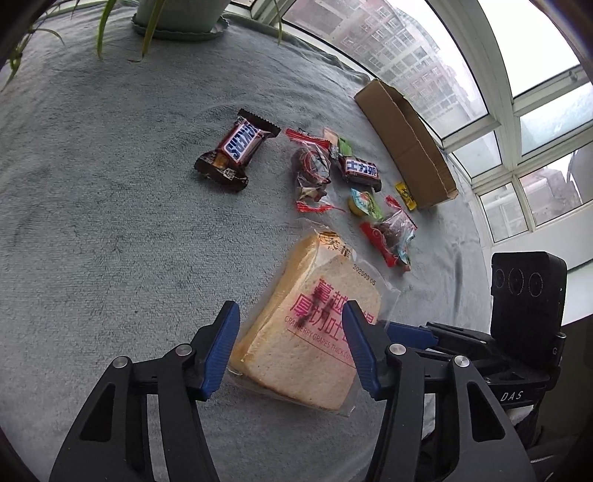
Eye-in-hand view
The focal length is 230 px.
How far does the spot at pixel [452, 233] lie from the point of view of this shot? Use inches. The depth is 18.2 in.
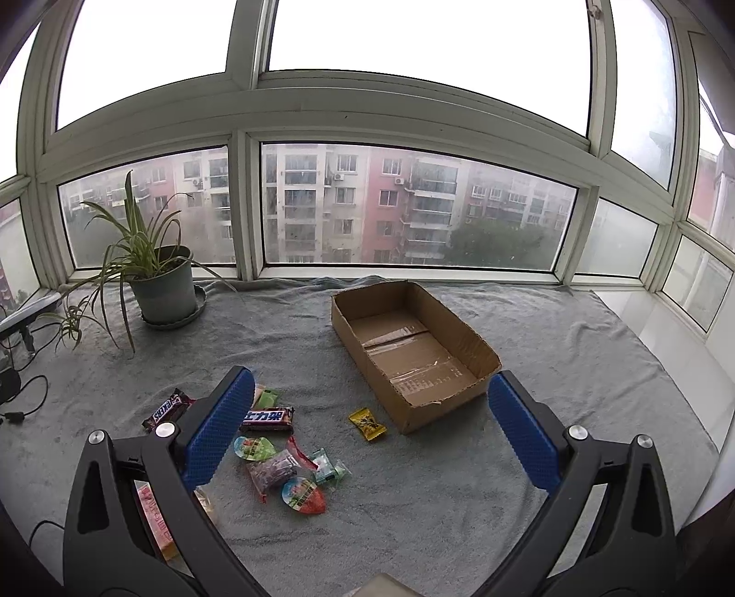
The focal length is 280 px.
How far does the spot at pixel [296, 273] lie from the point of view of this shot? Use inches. The depth is 24.7 in.
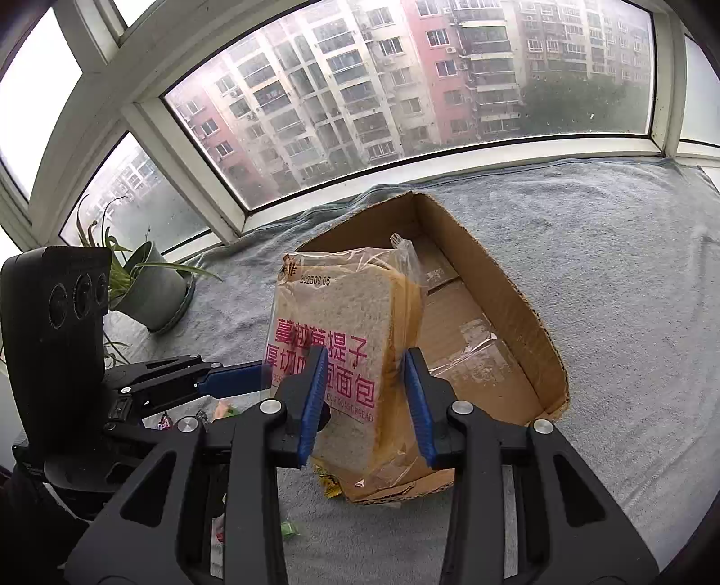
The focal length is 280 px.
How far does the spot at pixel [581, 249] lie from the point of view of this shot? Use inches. The depth is 9.5 in.
